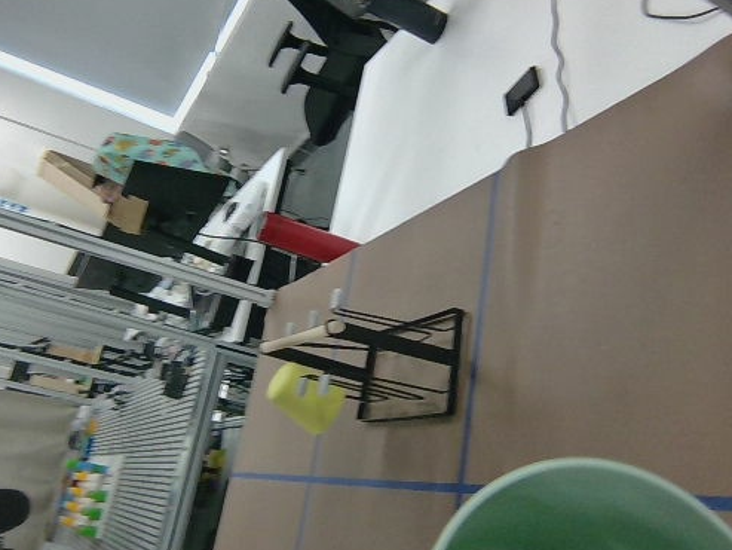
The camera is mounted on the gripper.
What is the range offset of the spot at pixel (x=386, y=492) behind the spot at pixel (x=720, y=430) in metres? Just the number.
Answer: 0.435
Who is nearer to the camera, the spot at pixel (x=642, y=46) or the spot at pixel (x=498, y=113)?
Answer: spot at pixel (x=642, y=46)
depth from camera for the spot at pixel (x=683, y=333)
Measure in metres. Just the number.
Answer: 0.598
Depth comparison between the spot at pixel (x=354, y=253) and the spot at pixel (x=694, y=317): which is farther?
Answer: spot at pixel (x=354, y=253)
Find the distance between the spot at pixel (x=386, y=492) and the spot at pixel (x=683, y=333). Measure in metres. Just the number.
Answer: 0.517
